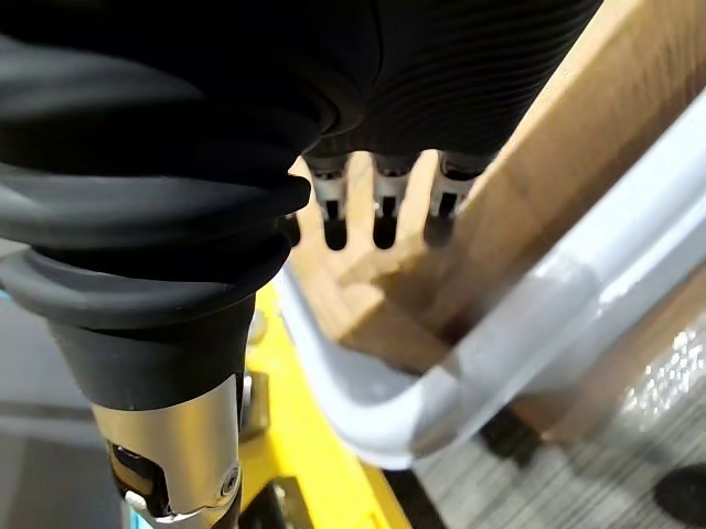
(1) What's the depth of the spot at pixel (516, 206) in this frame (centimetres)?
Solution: It's 15.7 cm away.
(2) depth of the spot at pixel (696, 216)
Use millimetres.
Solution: 128 mm, roughly.
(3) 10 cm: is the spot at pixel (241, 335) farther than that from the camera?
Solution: No.
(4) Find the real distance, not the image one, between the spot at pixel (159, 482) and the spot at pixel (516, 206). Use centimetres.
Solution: 16.9 cm
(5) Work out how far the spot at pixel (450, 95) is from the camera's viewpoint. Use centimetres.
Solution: Somewhere near 7.2 cm.
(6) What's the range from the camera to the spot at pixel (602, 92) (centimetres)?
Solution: The camera is 13.4 cm from the spot at pixel (602, 92).
